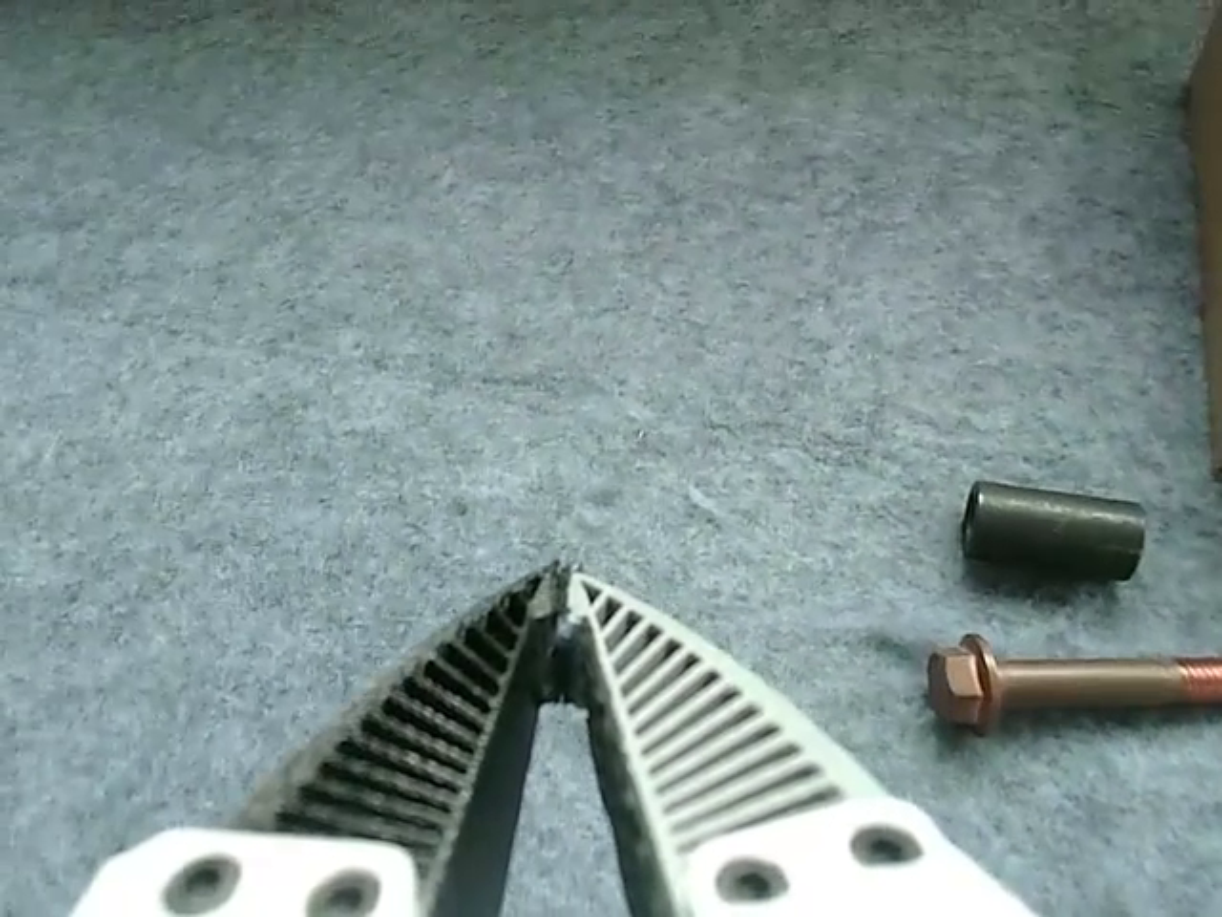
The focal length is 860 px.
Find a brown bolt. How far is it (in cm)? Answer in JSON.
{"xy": [974, 686], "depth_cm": 17.5}
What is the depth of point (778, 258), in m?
0.261
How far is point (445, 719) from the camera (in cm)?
9.9
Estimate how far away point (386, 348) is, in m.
0.265
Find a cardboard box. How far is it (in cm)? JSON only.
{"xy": [1207, 75], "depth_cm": 24.9}
